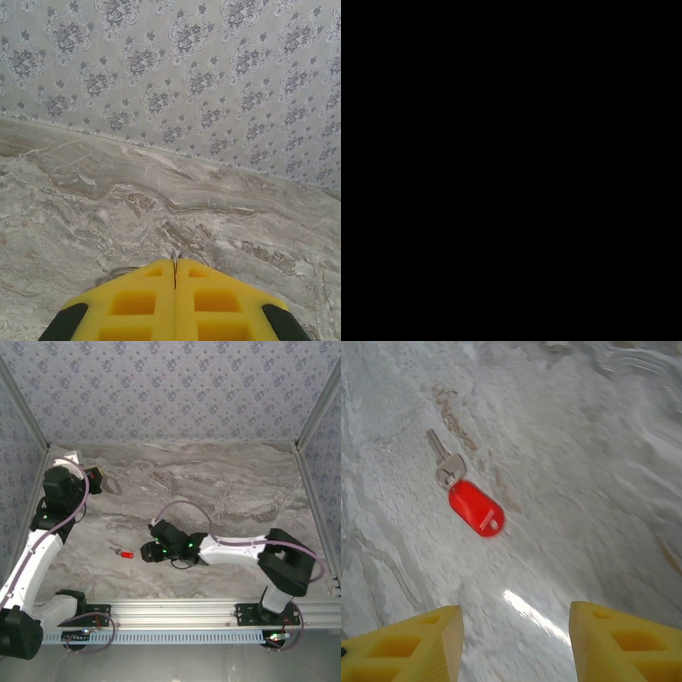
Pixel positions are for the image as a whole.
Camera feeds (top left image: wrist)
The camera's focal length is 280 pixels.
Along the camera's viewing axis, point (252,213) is 58.1 cm out.
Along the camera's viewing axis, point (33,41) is 42.1 cm out.
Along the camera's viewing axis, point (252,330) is 5.6 cm out.
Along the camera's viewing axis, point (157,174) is 54.4 cm out.
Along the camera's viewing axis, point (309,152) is 69.0 cm out.
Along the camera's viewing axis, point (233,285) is 7.2 cm out.
